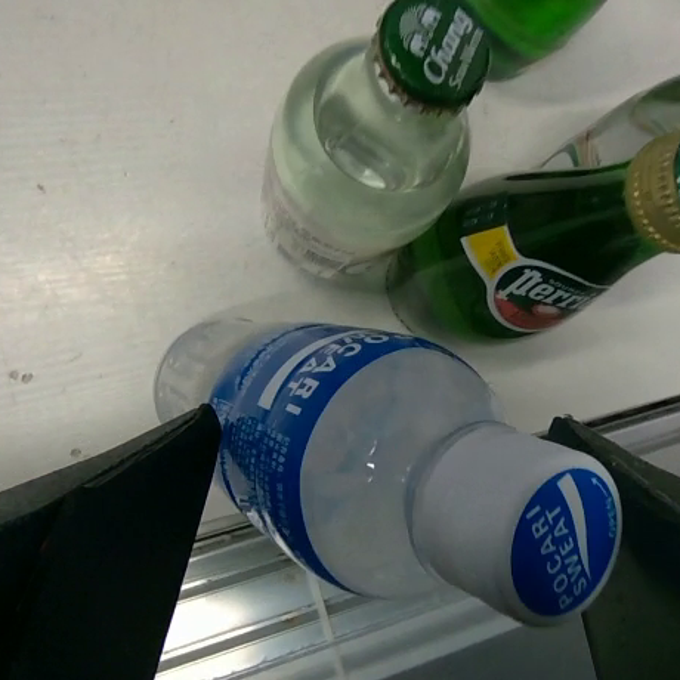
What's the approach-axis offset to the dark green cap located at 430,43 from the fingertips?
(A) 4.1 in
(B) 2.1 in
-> B
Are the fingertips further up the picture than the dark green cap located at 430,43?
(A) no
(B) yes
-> A
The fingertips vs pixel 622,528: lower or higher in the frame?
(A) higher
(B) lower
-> A
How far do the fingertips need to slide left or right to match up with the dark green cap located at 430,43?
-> right: 0.4 in
